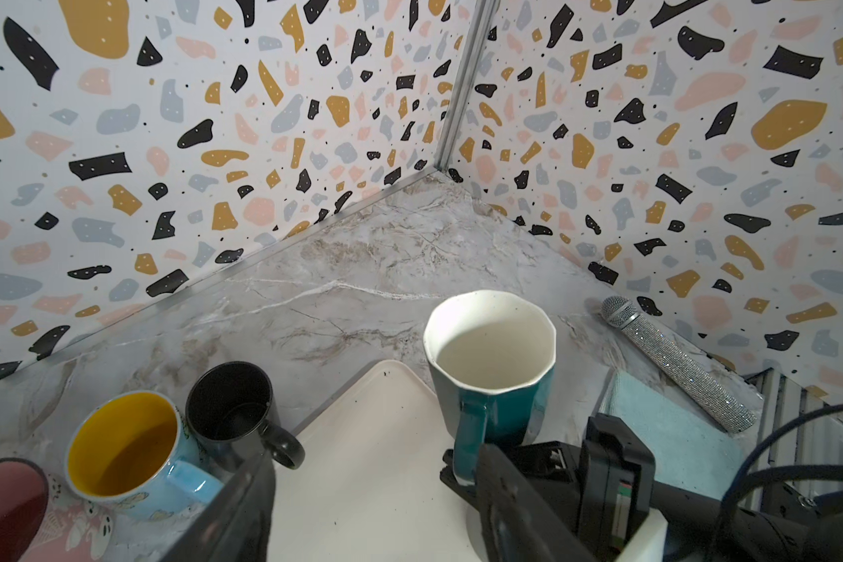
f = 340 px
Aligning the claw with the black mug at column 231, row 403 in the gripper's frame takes 17 cm to the left and 21 cm down.
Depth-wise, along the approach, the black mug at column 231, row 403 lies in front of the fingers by 23 cm.
